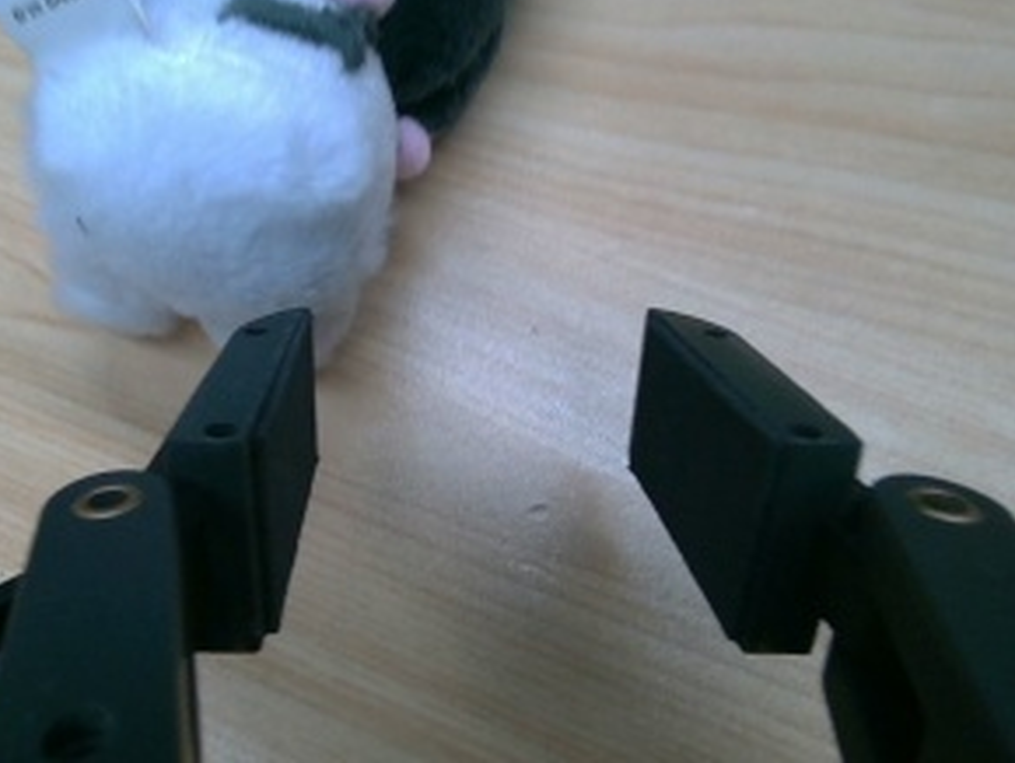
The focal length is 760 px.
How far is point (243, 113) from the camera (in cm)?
9.3
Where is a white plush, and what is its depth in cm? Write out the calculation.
Location: (211, 141)
Edge pixels: (31, 125), (395, 179)
Size in the image = sqrt((395 - 31)**2 + (179 - 125)**2) = 368 px
True size ~ 4.7 cm
Distance = focal length * true size / size in the image = 760 * 4.7 / 368 = 9.7 cm
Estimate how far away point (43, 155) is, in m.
0.095
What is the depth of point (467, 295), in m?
0.137
